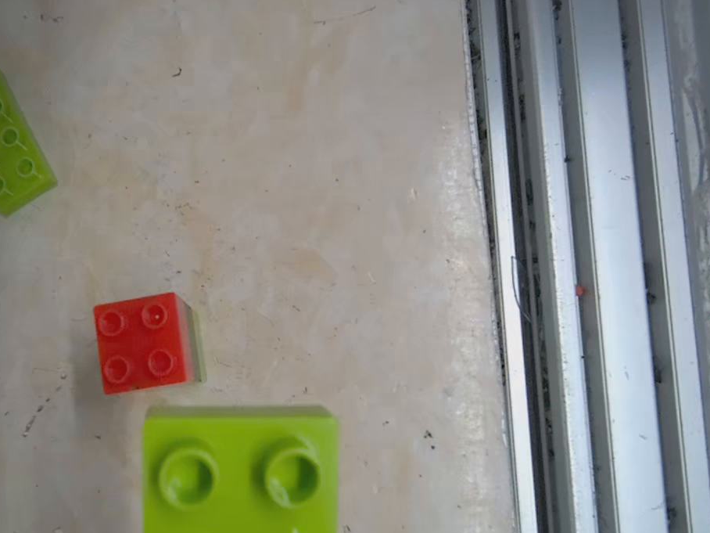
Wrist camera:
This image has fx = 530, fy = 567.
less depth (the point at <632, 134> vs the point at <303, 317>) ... the point at <303, 317>
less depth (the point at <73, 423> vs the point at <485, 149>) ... the point at <73, 423>
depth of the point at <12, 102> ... 23 cm
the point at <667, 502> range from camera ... 26 cm
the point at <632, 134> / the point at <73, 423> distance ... 29 cm
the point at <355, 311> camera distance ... 25 cm
